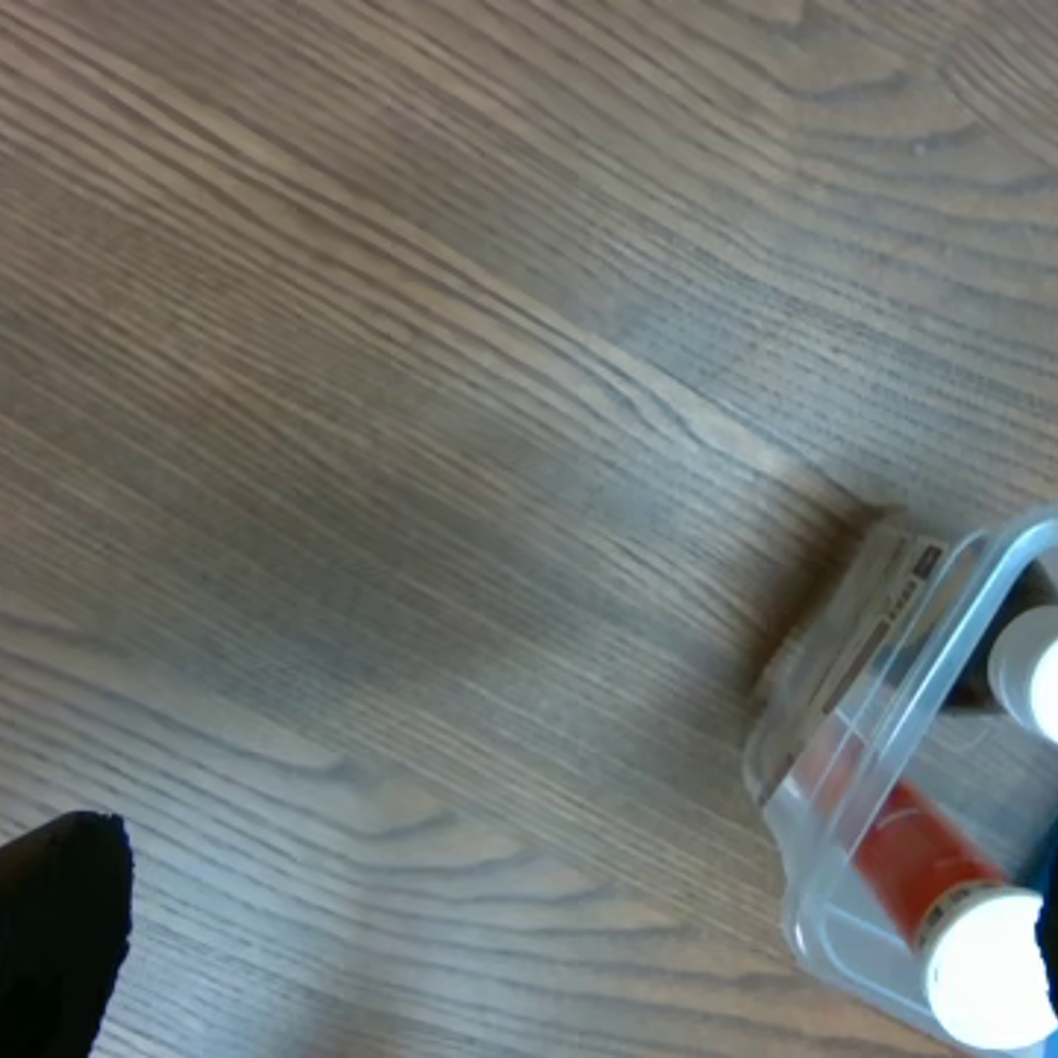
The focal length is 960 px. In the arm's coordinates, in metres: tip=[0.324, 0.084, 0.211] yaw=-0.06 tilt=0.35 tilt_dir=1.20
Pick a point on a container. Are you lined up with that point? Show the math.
Container: at (856, 733)
Going straight down, the gripper lands at: (506, 550)
Error right in the image: about 0.086 m
Error up in the image: about -0.035 m
Image right, in the arm's axes = (cos(yaw), sin(yaw)) = (cos(-0.06), sin(-0.06)) = (0.998, -0.060)
Image up, in the arm's axes = (-sin(yaw), cos(yaw)) = (0.060, 0.998)
Move = error right * image right + error up * image up = 0.086 * (0.998, -0.060) + (-0.035) * (0.060, 0.998) = (0.084, -0.040) m
Goal = tip + move = (0.324, 0.084) + (0.084, -0.040) = (0.408, 0.044) m
Length of the move = sqrt(0.084^2 + (-0.040)^2) = 0.093 m
Lined up (within 0.02 m)? 0.093 >= 0.02, so no
